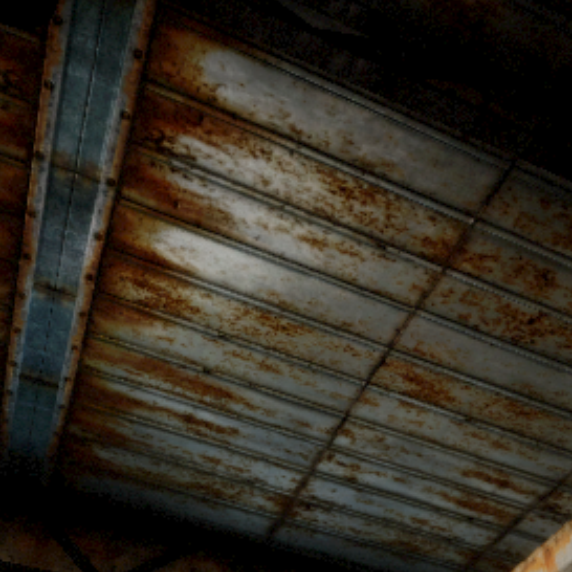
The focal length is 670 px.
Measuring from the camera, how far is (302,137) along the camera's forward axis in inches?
248

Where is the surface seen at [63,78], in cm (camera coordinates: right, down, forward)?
(-186, -167, 616)

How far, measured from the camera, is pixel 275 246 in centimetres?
690

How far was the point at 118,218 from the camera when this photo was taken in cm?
683

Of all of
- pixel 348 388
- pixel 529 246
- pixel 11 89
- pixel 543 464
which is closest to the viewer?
pixel 11 89

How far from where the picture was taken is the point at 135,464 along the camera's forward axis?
28.8 feet

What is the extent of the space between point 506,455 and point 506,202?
3.52m

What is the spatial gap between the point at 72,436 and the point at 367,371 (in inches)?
155

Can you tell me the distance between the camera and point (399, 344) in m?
7.47

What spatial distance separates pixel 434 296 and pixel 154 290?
116 inches

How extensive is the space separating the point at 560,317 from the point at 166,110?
443 cm

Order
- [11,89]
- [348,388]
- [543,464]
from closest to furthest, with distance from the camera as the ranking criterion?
[11,89]
[348,388]
[543,464]

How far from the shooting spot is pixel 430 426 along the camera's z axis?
320 inches

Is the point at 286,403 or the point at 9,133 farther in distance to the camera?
the point at 286,403

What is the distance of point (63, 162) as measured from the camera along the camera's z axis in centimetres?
656

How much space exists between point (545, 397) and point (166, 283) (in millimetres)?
4545

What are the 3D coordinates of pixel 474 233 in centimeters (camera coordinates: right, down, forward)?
(183, -46, 670)

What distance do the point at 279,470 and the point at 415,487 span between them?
73.9 inches

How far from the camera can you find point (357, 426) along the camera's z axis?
8.18 metres

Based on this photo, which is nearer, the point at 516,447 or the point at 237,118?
the point at 237,118

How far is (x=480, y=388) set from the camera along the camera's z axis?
775 centimetres

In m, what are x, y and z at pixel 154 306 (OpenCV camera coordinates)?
(-1.42, 0.27, 7.38)

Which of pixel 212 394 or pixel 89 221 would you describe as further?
pixel 212 394
